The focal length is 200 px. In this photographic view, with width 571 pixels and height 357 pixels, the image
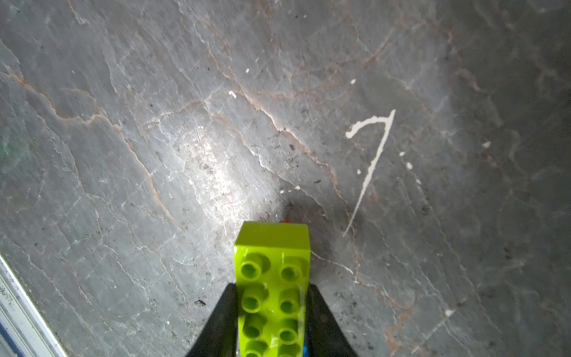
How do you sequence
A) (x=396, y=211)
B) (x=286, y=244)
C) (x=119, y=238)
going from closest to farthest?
(x=286, y=244)
(x=396, y=211)
(x=119, y=238)

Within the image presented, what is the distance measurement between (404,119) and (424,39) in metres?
0.032

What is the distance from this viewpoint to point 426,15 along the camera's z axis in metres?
0.088

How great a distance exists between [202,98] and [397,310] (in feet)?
0.552

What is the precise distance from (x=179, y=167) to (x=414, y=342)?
18.3cm

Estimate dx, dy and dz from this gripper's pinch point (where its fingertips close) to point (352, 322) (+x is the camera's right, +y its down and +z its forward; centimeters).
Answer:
(5.0, 3.8, 3.7)

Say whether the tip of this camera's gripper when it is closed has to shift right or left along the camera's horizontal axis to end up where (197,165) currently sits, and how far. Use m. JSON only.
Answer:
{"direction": "left", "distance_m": 0.050}

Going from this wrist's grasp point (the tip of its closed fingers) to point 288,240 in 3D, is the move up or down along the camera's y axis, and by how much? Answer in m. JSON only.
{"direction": "up", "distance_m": 0.026}

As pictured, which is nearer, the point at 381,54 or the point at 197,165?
the point at 381,54

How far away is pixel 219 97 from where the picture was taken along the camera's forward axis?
4.44 inches

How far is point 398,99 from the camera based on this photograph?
0.097m

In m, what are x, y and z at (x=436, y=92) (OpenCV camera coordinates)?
(0.076, -0.038, 0.094)

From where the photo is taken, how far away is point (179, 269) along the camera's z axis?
0.148 meters

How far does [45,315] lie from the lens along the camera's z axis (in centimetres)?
19.4

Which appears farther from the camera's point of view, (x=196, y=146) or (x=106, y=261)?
(x=106, y=261)

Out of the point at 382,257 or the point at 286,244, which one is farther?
the point at 382,257

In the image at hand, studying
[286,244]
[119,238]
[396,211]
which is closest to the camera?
[286,244]

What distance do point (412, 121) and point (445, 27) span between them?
1.48 inches

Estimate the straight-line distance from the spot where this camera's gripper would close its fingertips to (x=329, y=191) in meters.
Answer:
0.057

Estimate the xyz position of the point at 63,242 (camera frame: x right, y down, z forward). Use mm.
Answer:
(-175, 48, 165)

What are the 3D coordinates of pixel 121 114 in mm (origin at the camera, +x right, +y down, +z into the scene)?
(-98, -38, 127)

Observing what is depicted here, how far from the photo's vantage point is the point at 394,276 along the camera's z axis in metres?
0.119

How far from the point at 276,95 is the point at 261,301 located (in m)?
0.093

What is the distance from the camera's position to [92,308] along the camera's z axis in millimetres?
178

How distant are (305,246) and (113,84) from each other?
0.144 meters

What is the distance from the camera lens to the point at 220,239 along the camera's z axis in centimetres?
13.5

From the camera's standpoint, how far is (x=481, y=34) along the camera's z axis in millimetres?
86
